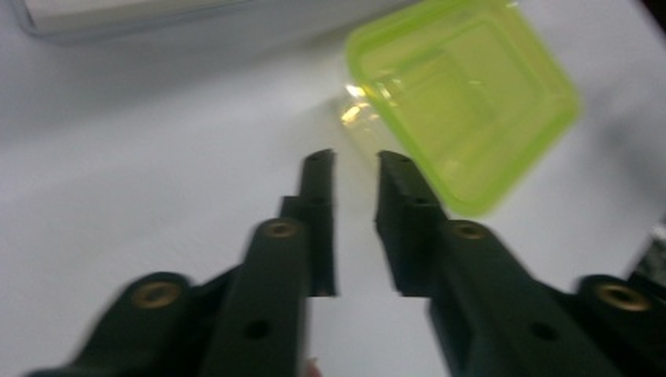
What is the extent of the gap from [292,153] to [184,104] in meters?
0.061

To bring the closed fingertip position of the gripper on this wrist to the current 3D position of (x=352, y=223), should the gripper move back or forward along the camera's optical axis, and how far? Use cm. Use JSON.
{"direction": "forward", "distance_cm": 8.4}

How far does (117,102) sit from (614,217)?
37.4cm

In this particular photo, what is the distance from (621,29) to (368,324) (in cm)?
47.6

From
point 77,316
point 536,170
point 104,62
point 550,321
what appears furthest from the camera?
point 536,170

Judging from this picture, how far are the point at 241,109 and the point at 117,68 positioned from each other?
0.202 ft

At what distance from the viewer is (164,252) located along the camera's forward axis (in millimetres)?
151

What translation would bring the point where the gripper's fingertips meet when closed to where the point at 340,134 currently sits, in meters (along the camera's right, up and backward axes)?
(0.000, 0.028, -0.099)

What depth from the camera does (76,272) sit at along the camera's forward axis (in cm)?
13.6

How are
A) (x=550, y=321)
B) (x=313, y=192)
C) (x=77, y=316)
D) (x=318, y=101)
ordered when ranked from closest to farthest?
(x=550, y=321), (x=313, y=192), (x=77, y=316), (x=318, y=101)

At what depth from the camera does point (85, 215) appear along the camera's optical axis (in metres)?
0.143

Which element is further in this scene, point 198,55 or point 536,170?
point 536,170

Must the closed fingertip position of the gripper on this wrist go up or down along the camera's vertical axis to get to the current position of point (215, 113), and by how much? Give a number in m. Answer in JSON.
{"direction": "up", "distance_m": 0.035}

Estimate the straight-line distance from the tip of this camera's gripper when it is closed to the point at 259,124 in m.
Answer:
0.097

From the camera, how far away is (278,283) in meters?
0.063

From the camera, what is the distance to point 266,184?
0.179 m

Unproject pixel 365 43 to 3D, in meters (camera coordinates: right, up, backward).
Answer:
(0.016, 0.073, -0.171)

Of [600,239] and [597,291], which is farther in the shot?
[600,239]

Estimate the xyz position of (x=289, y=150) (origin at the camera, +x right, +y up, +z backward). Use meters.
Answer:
(-0.024, 0.022, -0.190)

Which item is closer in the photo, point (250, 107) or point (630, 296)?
point (630, 296)

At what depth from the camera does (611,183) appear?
305 millimetres

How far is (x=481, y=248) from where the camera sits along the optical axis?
7.3 cm

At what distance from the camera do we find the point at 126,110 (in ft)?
0.532

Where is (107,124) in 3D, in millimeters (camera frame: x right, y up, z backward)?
(-105, 30, -157)

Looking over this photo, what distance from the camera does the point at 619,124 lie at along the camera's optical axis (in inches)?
13.35

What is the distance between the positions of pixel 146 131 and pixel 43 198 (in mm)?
50

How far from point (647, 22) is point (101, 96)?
0.609 metres
